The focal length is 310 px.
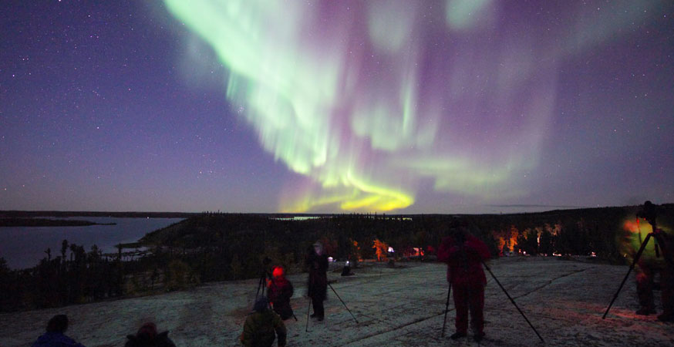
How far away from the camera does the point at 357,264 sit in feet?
79.6

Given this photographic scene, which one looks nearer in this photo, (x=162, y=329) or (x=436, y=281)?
(x=162, y=329)

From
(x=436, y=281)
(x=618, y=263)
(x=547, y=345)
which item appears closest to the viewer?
(x=547, y=345)

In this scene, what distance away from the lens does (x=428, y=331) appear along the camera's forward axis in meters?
6.62

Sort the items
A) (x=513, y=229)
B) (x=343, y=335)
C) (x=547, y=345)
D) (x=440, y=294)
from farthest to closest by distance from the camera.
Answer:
1. (x=513, y=229)
2. (x=440, y=294)
3. (x=343, y=335)
4. (x=547, y=345)

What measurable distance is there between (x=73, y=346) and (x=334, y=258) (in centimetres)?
2928

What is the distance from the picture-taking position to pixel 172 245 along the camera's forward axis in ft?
233

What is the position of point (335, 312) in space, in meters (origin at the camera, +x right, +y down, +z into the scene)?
(-0.06, 4.06, 9.04)

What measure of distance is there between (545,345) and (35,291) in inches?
926

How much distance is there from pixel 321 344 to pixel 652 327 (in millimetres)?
6564

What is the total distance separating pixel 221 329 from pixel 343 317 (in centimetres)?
322

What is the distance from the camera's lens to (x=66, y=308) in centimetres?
1244

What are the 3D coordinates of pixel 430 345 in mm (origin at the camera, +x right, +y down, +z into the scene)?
(1743, 3206, 5770)

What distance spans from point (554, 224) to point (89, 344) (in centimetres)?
8258

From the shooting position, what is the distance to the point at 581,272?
564 inches

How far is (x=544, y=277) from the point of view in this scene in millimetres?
13125

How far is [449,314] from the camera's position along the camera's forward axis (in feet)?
25.8

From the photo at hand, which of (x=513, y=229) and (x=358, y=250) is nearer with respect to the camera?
(x=358, y=250)

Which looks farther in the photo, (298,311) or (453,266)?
(298,311)

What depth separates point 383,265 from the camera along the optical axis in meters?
23.8

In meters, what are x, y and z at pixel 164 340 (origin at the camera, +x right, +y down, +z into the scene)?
(-2.34, 2.27, 4.21)

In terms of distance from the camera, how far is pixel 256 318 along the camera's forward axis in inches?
209

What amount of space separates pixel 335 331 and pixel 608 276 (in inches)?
489
